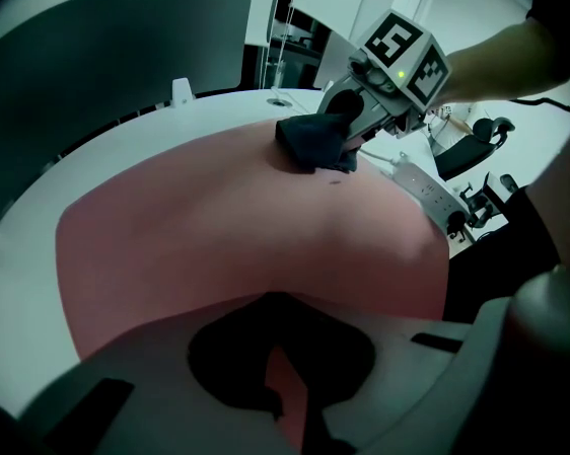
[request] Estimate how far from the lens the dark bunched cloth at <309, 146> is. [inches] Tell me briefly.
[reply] Measured from the camera, the dark bunched cloth at <309, 146> is 6.2 in away.
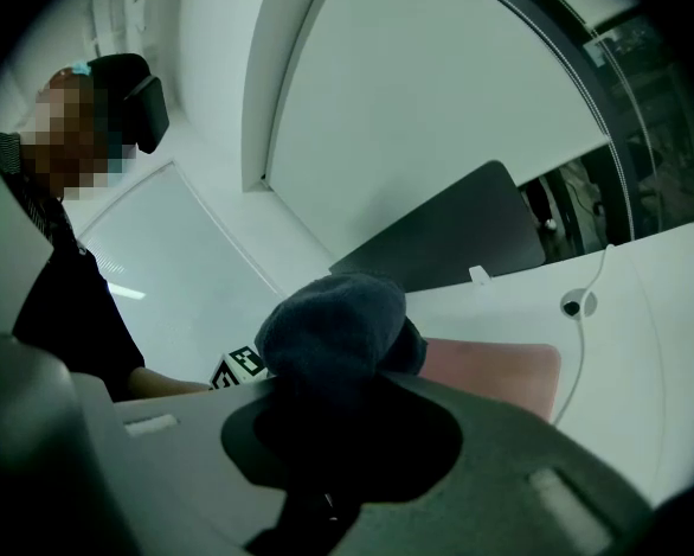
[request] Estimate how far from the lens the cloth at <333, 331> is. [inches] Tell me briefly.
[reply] Measured from the camera, the cloth at <333, 331> is 3.7 in away.
